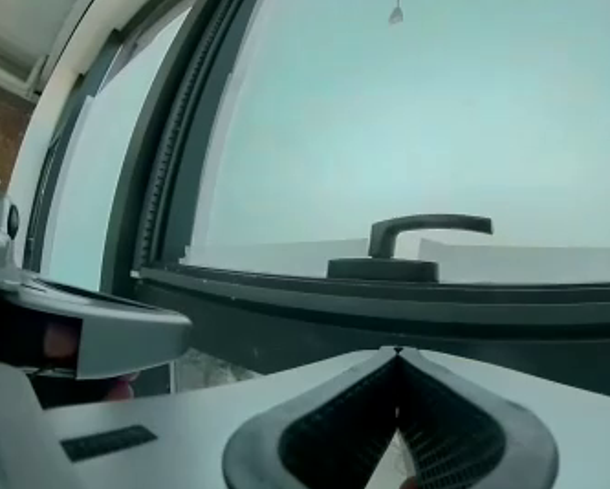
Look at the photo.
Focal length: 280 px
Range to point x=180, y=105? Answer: 19.2 inches
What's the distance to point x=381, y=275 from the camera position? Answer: 9.7 inches
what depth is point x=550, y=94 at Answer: 7.9 inches
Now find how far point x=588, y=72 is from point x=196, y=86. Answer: 25.3 inches
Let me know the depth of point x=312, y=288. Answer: 10.6 inches
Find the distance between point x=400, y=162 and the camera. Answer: 11.9 inches
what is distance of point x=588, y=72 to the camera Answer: 6.7 inches
